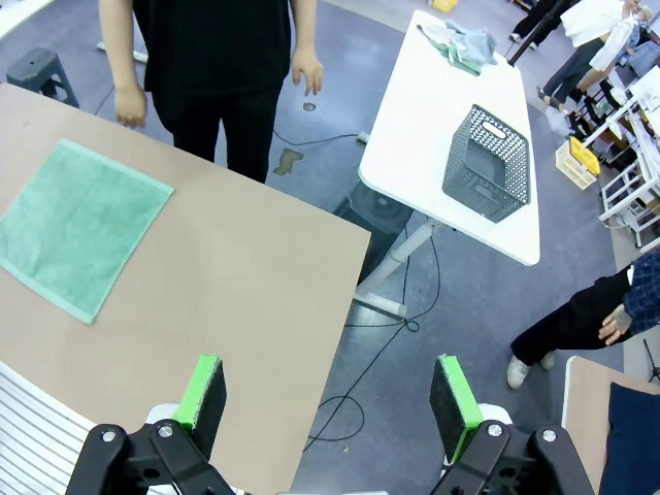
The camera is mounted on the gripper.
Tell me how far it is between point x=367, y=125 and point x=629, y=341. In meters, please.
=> 2.7 meters
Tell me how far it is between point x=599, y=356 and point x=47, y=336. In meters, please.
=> 2.9 meters
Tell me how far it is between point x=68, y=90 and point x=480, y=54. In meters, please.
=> 2.1 meters
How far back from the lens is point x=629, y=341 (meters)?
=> 2.3 meters
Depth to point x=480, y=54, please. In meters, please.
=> 1.3 meters
